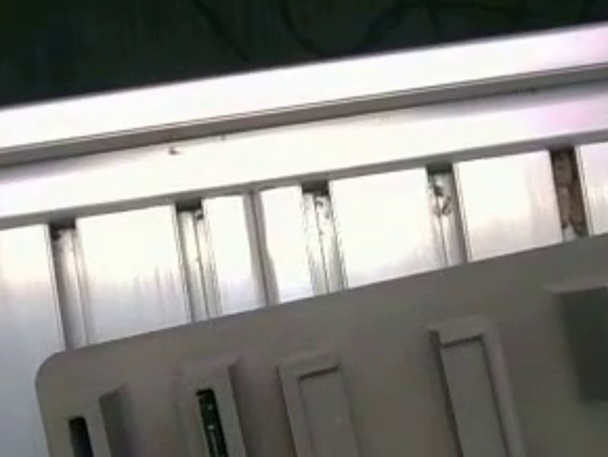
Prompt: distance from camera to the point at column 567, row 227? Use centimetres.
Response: ~27.1 cm

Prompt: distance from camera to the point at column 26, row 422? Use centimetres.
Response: ~25.1 cm

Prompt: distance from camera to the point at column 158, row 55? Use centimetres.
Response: ~110.7 cm

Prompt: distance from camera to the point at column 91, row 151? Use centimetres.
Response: ~26.4 cm

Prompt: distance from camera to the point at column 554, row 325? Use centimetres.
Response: ~25.0 cm

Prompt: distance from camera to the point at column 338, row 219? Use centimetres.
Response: ~26.0 cm

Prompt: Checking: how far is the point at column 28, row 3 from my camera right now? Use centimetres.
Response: ~111.3 cm

